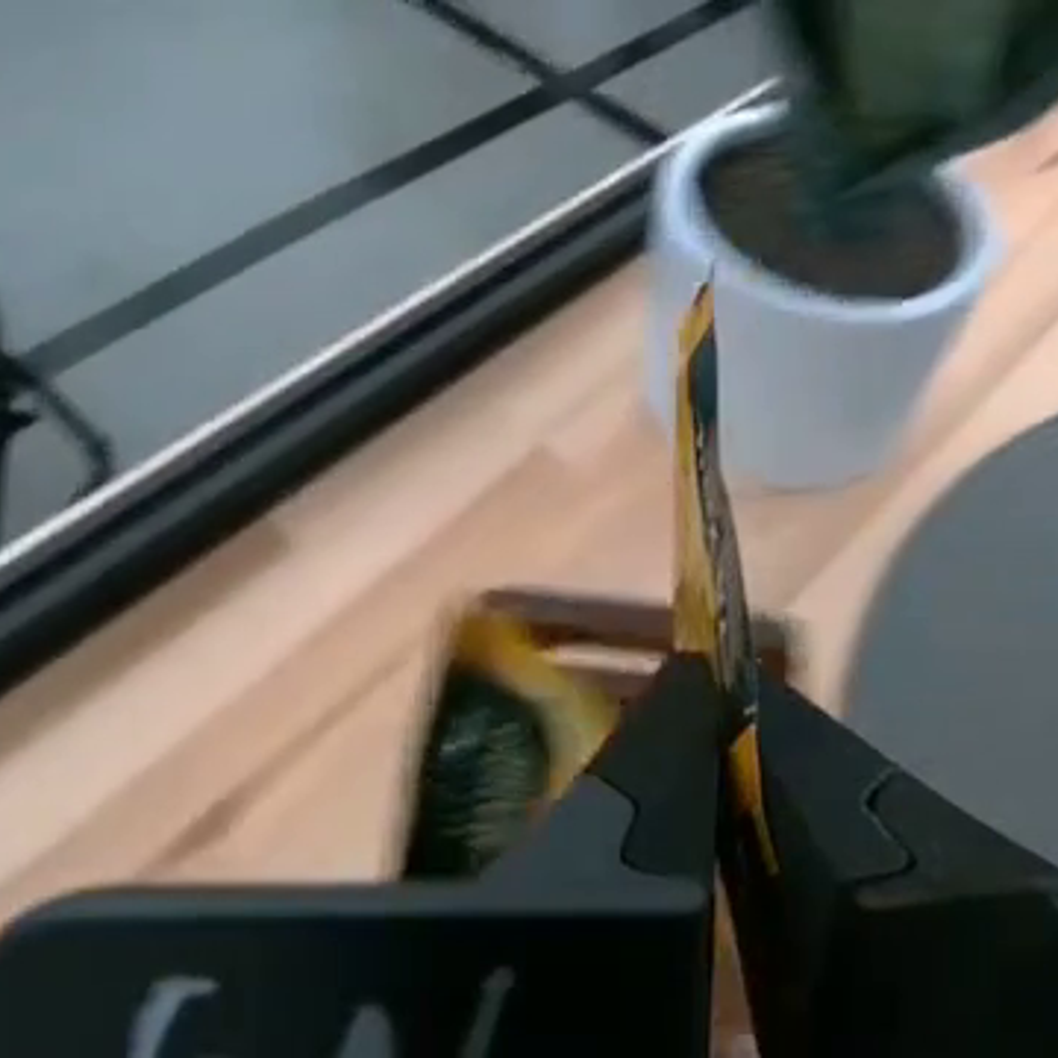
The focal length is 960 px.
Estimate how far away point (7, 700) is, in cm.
24.2
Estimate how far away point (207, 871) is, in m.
0.224
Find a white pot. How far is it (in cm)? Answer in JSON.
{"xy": [827, 357], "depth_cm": 25.5}
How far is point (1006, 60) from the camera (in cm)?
19.7
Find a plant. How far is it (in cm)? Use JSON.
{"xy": [924, 74], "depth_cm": 19.9}
